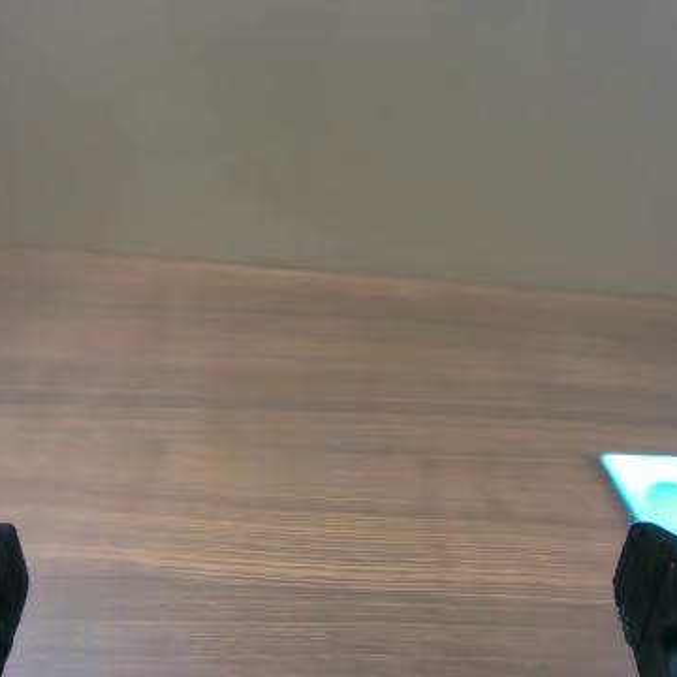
In the left-right direction, how far is the phone from the fingers in metres?
right 0.212 meters
If the hand keeps moving straight where it points, how far until the fingertips are level with the phone in metres?
0.219 meters
